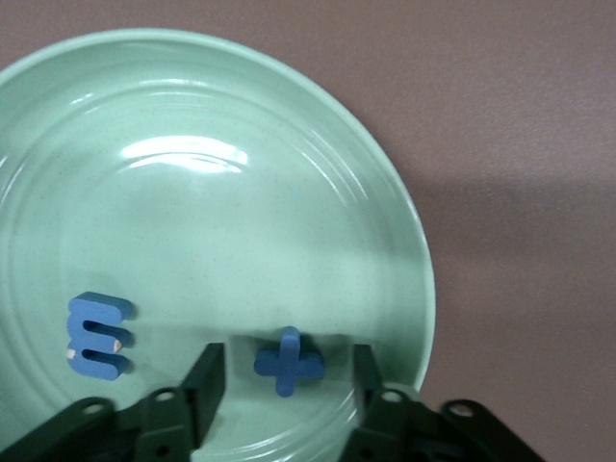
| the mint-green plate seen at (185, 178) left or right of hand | left |
